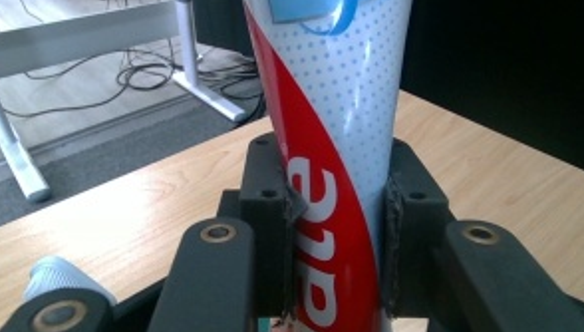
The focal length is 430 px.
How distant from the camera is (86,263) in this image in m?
0.333

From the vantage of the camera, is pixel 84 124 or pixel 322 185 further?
pixel 84 124

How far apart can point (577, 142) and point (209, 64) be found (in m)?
1.602

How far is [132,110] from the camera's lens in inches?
66.58

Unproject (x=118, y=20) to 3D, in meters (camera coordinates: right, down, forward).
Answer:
(-0.600, -0.500, 1.502)

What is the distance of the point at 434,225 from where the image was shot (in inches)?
3.09

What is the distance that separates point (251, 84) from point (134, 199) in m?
1.501

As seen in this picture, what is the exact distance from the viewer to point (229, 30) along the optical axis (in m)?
1.752

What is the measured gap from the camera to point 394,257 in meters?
0.082

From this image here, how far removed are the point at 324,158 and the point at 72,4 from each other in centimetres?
287.2

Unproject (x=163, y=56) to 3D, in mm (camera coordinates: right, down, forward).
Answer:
(-599, -510, 2033)

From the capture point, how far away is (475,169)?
0.443 m

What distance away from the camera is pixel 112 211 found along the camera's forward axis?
0.380 metres

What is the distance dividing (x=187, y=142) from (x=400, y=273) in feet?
4.881

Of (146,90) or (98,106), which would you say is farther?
(146,90)

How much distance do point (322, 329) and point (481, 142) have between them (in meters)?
0.456

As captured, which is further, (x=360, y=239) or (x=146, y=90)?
(x=146, y=90)

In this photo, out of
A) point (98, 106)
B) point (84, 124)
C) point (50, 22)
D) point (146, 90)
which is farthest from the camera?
point (146, 90)

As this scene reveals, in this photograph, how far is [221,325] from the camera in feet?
0.178

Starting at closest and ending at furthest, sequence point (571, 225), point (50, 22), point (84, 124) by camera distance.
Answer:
point (571, 225) < point (50, 22) < point (84, 124)

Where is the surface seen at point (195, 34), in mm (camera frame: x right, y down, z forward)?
(-409, -556, 1848)

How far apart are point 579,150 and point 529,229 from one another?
17.56 inches

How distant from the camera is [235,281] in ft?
0.202
